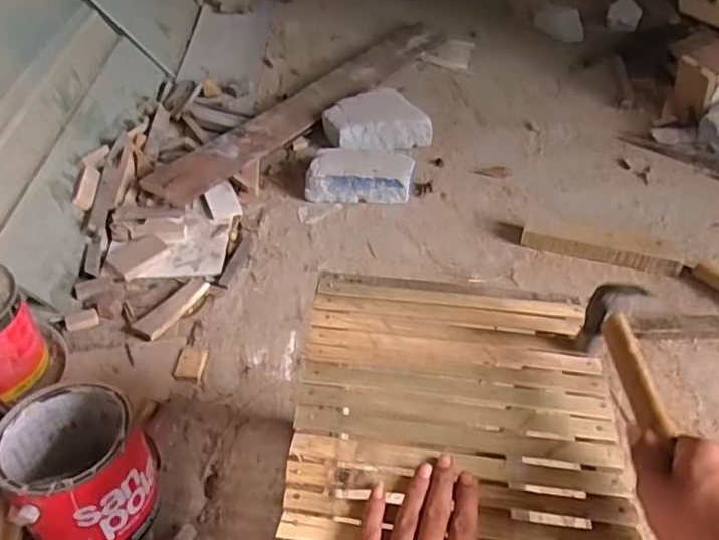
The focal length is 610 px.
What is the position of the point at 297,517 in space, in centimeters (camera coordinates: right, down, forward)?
(-4.5, 18.0, 44.3)

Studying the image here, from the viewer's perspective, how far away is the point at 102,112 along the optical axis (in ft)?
4.368

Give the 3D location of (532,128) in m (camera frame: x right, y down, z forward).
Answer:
(0.402, -0.330, 1.439)

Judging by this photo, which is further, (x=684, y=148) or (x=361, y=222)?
(x=684, y=148)

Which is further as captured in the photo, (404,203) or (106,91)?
(106,91)

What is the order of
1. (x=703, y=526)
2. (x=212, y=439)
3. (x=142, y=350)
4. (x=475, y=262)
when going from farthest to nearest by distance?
(x=475, y=262) → (x=142, y=350) → (x=212, y=439) → (x=703, y=526)

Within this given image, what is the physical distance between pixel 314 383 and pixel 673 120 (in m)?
1.267

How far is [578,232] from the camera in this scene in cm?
111.9

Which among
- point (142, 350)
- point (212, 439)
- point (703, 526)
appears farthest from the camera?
point (142, 350)

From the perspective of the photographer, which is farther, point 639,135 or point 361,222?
point 639,135

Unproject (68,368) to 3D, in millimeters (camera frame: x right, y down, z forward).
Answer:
(-448, 152, 927)

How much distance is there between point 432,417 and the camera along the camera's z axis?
1.685 ft

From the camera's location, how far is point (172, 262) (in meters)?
1.102

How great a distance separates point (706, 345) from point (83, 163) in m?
1.153

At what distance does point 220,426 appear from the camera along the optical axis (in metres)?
0.860

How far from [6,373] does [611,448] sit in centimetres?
78.5

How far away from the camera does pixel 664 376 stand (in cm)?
92.8

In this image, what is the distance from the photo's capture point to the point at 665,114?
1468 mm

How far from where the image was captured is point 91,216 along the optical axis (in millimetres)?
1132

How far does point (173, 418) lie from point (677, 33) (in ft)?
5.279

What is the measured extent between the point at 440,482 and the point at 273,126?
106.5cm

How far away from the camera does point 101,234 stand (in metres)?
1.127

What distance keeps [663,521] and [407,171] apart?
0.898 meters
